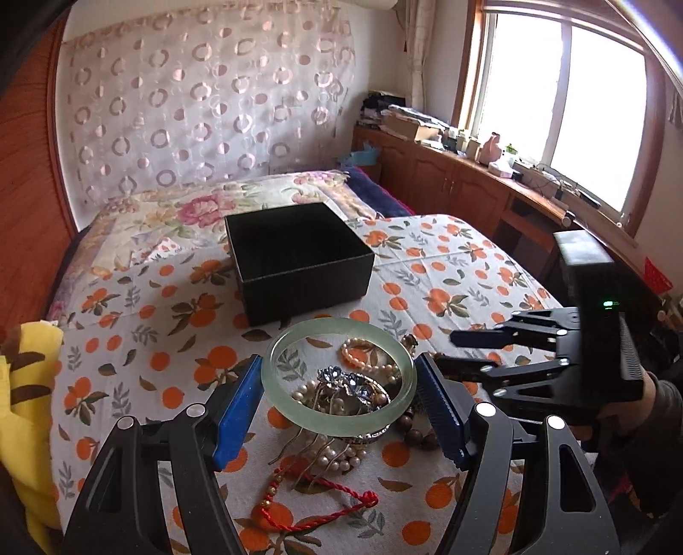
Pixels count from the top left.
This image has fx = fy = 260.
The spot at pixel (385, 114) lies at roughly 1.72 m from the camera.
The camera is separated from the spot at pixel (265, 72) by 1.37 m.
The depth of the spot at pixel (255, 199) is 1.06 m.
From the camera, the spot at pixel (404, 417) is more distant than the spot at pixel (258, 507) by 0.06 m.
